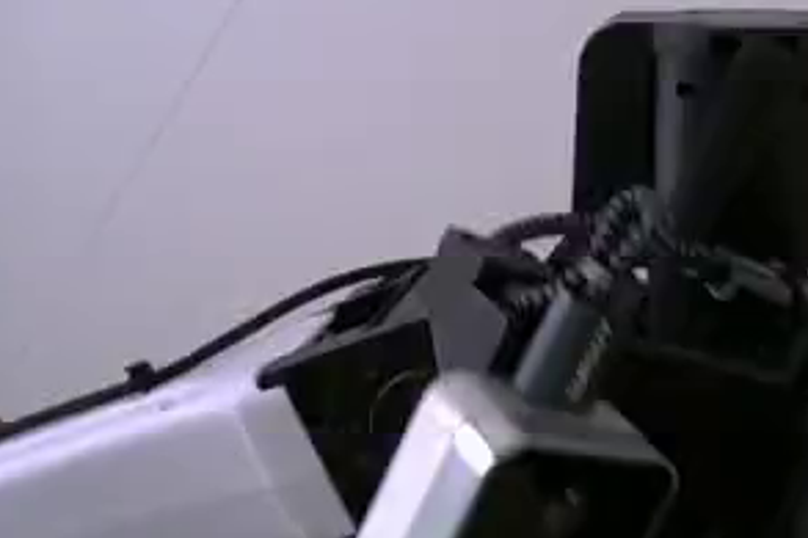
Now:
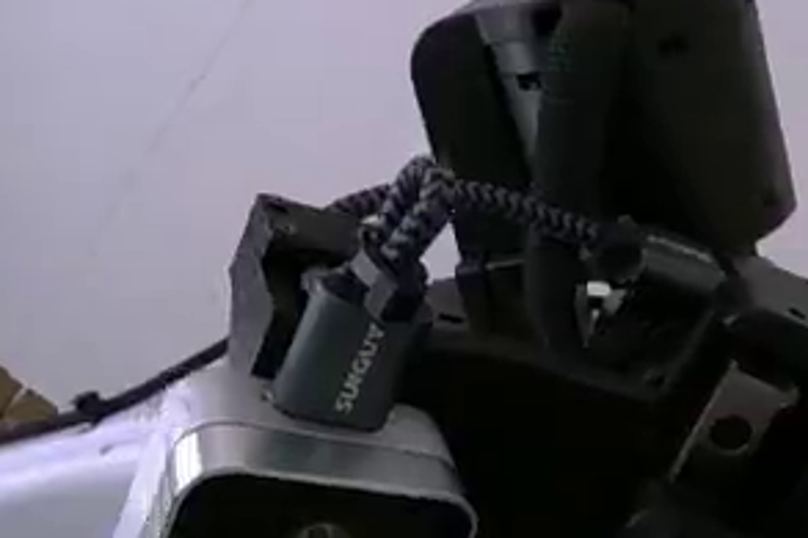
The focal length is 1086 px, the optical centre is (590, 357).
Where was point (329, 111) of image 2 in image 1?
[304, 139]
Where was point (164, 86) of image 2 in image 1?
[138, 120]
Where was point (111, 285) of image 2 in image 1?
[92, 320]
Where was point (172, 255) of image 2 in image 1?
[152, 287]
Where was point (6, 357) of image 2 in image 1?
out of view
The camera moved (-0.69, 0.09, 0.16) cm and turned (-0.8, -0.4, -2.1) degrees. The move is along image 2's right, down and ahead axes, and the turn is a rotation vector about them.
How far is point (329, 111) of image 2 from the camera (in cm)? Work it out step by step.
Same point in image 1: (304, 139)
Lens distortion: small
Corrected for the turn = (304, 139) rotated by (0.8, 0.4, 2.1) degrees = (320, 113)
Shift in x = 320 - 329 = -9 px, too small to triangulate
Estimated depth: about 83.3 cm
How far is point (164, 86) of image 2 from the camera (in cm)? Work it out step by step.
Same point in image 1: (138, 120)
Lens distortion: small
Corrected for the turn = (138, 120) rotated by (0.8, 0.4, 2.1) degrees = (155, 88)
Shift in x = 155 - 164 = -9 px, too small to triangulate
Estimated depth: about 83.4 cm
